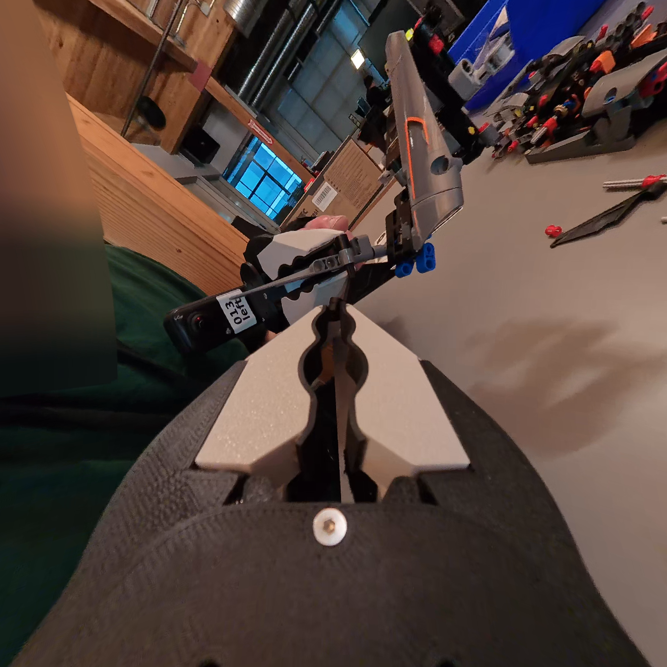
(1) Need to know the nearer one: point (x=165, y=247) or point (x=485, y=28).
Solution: point (x=485, y=28)
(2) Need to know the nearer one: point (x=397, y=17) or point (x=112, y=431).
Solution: point (x=112, y=431)
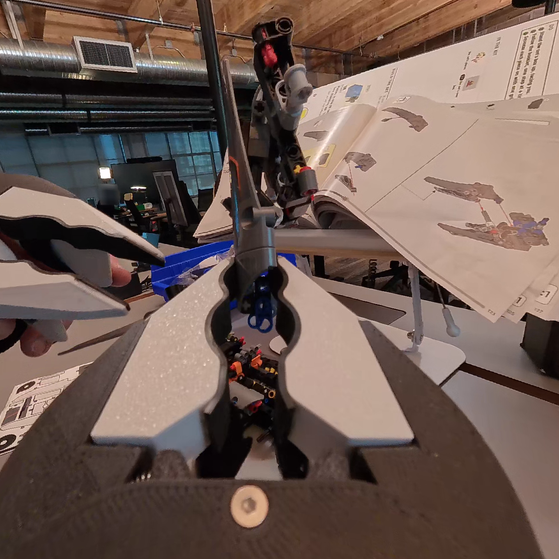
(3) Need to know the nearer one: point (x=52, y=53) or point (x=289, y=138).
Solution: point (x=289, y=138)
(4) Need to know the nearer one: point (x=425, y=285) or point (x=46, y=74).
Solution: point (x=425, y=285)
